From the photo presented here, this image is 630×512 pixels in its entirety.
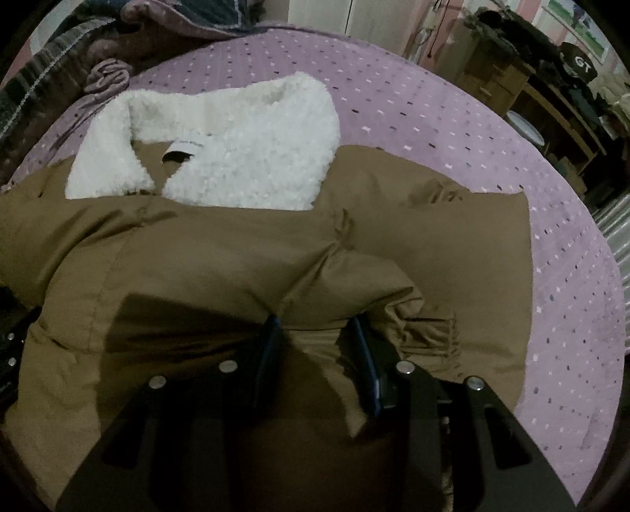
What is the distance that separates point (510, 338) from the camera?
0.10 meters

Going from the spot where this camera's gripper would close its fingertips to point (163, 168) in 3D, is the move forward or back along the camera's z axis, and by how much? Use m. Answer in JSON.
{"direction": "forward", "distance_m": 0.034}

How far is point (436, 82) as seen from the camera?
14.59 inches

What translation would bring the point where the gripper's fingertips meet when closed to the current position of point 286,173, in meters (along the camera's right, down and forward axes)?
(-0.018, -0.087, 0.007)

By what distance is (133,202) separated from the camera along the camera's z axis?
4.11 inches

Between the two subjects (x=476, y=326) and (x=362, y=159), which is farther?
(x=362, y=159)

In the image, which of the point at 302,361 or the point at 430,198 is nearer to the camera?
the point at 302,361

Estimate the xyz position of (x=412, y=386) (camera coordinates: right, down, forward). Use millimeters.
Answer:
(30, 40, 64)

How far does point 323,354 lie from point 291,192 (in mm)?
89

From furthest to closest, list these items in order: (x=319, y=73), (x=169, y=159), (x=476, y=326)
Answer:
(x=319, y=73)
(x=169, y=159)
(x=476, y=326)

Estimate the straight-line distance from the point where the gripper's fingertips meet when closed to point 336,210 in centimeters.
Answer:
6.6

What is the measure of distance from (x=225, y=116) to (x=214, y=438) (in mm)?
242

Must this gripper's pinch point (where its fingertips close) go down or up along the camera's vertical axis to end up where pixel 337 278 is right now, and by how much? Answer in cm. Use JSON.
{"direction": "up", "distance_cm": 2.8}

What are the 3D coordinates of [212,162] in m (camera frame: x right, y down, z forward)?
(-0.061, -0.058, 0.128)

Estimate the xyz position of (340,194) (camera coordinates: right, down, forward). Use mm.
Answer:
(16, -40, 145)

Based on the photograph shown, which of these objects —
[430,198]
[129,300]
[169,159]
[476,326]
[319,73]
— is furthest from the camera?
[319,73]

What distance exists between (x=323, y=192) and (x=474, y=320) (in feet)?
0.38

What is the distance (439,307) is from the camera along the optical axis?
0.367 feet

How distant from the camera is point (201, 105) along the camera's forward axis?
200mm

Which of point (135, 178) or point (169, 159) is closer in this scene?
point (135, 178)

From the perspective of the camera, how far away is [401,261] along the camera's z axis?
4.72 inches

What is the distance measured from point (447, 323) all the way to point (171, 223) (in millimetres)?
143

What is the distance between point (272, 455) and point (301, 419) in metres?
0.02

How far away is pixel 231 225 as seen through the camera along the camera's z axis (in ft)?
0.34

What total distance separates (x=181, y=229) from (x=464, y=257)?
14.5 centimetres

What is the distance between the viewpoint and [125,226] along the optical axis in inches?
3.78

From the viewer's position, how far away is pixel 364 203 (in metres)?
0.14
